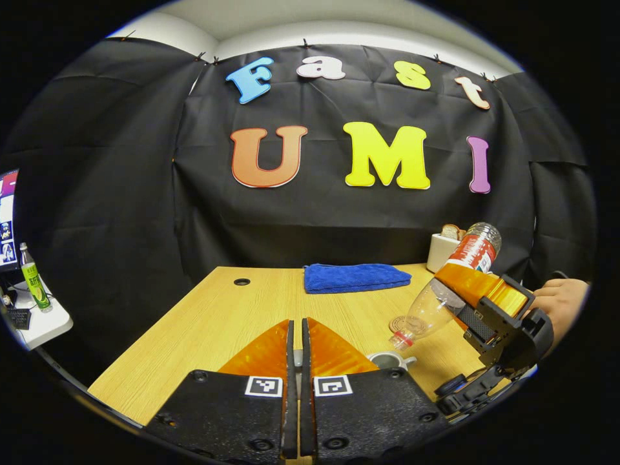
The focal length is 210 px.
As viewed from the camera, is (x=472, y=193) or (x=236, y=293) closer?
(x=236, y=293)

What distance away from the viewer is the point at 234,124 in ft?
2.375

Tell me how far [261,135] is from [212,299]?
2.301 feet

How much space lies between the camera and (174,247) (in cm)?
70.0

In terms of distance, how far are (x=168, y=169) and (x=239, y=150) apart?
12.19 inches

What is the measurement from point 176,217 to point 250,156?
0.408 metres

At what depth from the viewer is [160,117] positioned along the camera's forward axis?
0.549m

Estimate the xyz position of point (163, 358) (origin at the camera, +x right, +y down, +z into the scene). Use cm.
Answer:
(-24.7, 24.3, 21.9)

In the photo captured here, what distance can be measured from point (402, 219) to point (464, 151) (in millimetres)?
481

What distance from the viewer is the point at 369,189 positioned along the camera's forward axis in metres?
0.720

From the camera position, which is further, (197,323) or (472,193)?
(472,193)

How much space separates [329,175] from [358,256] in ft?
1.161

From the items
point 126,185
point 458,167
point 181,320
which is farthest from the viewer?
point 458,167

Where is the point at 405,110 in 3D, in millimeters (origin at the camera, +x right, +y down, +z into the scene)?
(411, -588, 661)

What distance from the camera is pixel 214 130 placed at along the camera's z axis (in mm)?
707

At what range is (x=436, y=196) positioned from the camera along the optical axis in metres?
0.692

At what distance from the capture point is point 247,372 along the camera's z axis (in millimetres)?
72

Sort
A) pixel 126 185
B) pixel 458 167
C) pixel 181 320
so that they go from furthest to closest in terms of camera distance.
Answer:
pixel 458 167
pixel 126 185
pixel 181 320

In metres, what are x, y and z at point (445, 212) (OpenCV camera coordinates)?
(0.543, -0.092, 0.698)

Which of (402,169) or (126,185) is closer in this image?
(126,185)

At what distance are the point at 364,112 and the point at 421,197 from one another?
1.462 feet

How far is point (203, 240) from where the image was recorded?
0.754 m

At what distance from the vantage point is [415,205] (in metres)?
0.707
